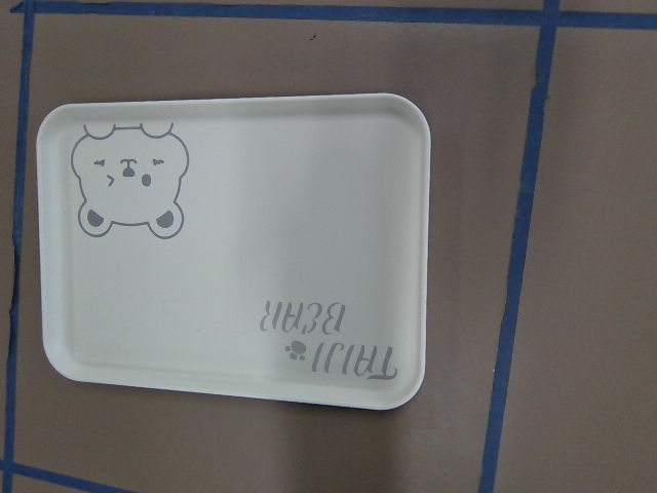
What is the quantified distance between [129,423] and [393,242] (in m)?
0.265

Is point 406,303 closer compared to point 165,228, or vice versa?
point 406,303

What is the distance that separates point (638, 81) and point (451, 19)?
0.419 ft

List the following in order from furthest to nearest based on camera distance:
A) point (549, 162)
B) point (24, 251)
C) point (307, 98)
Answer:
point (24, 251) → point (307, 98) → point (549, 162)

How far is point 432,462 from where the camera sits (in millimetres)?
348

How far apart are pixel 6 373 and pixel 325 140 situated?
1.135 ft

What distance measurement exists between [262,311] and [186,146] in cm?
14.0

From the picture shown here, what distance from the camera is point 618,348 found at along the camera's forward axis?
319mm

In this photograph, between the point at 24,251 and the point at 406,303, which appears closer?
the point at 406,303

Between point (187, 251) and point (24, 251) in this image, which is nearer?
point (187, 251)

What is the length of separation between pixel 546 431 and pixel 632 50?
0.858 ft

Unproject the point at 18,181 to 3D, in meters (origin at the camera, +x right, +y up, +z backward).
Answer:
(-0.262, 0.054, -0.399)

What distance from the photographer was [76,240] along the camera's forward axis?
0.389 m

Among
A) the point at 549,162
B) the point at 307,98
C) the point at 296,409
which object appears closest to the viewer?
the point at 549,162

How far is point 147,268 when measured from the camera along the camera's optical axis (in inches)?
14.93

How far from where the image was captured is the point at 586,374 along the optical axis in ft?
1.062

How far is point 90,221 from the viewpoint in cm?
38.5

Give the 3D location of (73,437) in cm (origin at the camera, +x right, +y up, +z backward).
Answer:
(-22.0, -16.5, -40.6)

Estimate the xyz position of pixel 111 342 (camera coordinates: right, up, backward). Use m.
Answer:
(-0.179, -0.080, -0.389)

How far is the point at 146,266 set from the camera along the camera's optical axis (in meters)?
0.379

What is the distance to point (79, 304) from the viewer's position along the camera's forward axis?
391mm

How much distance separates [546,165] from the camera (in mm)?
319

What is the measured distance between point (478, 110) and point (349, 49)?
10.1cm
